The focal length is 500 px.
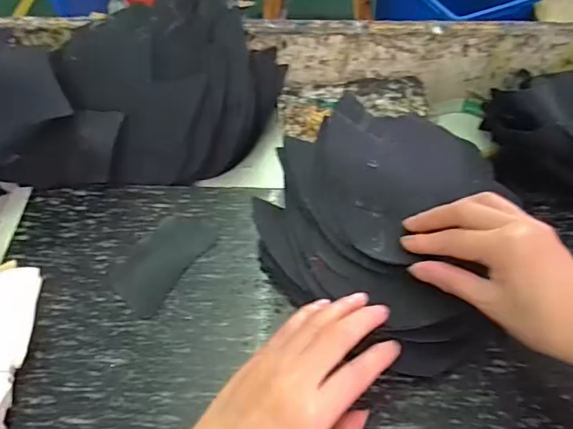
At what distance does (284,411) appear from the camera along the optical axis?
0.277 meters

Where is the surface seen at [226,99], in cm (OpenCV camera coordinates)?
(-5.5, -10.6, 46.0)

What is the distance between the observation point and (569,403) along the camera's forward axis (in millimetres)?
345

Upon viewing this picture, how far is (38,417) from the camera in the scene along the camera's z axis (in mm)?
354

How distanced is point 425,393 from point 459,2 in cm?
108.7

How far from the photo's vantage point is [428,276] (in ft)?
1.135

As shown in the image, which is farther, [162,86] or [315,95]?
[315,95]

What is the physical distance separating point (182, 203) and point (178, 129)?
68 mm

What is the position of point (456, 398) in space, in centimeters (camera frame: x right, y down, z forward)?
(12.1, 13.0, 35.3)

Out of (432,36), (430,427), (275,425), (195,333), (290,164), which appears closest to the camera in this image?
(275,425)

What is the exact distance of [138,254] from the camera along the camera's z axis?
1.412 feet

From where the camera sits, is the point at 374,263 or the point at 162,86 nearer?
the point at 374,263

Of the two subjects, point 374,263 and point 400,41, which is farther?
point 400,41

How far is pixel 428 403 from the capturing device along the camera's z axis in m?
0.351

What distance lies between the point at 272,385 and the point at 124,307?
6.68 inches

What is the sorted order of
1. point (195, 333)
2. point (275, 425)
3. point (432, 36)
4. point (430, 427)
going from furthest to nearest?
1. point (432, 36)
2. point (195, 333)
3. point (430, 427)
4. point (275, 425)

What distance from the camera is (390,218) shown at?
389 mm

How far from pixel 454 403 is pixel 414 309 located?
0.070 m

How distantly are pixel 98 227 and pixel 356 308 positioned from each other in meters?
0.251

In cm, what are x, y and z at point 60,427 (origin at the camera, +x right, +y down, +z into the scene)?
(-15.8, 15.0, 35.0)

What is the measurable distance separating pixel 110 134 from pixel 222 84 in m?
0.112

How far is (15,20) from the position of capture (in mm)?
506

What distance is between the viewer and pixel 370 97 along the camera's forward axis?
1.659 feet
